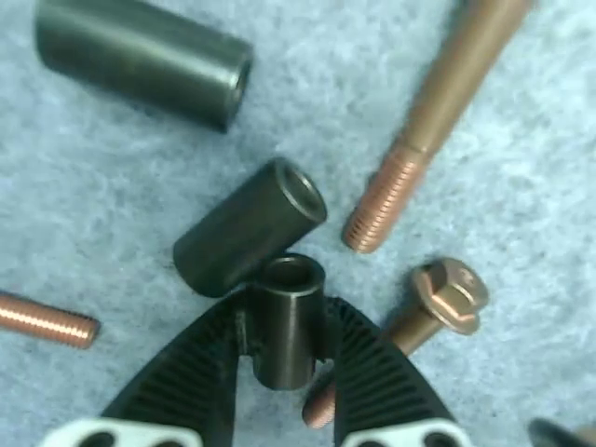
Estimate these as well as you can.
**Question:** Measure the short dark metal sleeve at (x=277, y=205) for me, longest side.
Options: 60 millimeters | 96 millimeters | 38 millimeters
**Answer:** 38 millimeters

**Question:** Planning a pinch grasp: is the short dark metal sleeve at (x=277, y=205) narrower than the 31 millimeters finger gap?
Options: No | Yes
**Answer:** Yes

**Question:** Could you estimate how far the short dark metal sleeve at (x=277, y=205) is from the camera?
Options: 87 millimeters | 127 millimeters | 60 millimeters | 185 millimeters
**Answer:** 87 millimeters

